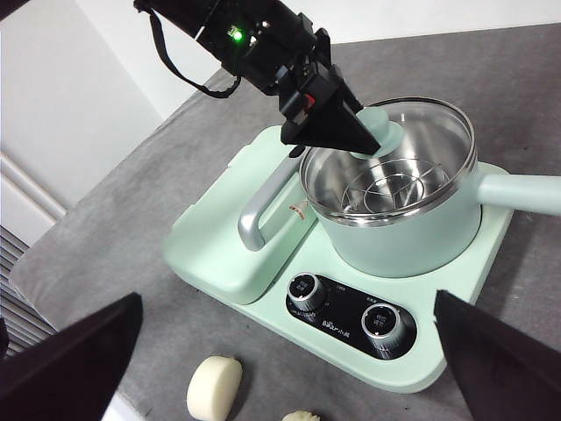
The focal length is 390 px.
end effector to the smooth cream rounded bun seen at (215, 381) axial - 20.2 centimetres.
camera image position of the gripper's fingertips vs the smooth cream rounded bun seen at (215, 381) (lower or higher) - Higher.
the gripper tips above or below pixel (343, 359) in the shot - Above.
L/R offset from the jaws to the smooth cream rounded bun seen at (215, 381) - 7.2 centimetres left.
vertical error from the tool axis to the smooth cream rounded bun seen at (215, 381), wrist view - 23.0 centimetres down.
